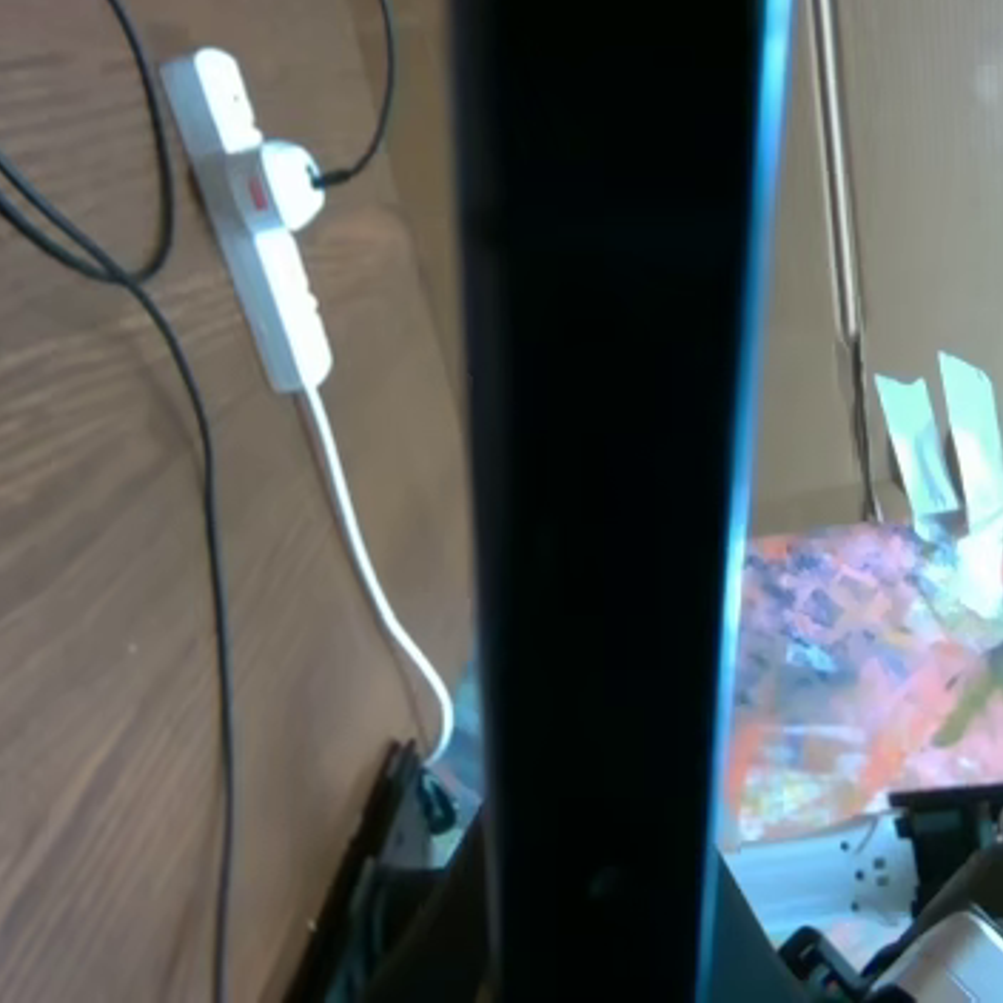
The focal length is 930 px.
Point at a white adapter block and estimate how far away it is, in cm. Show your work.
Position in the image: (252, 172)
Opposite edges: (210, 49), (325, 374)
Size in the image = sqrt((325 - 210)**2 + (374 - 49)**2) = 345 px
True size ~ 20.3 cm
Distance from the camera = focal length * true size / size in the image = 930 * 20.3 / 345 = 54.7 cm
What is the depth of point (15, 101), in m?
0.403
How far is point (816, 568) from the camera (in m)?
1.082
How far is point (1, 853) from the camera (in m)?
0.336
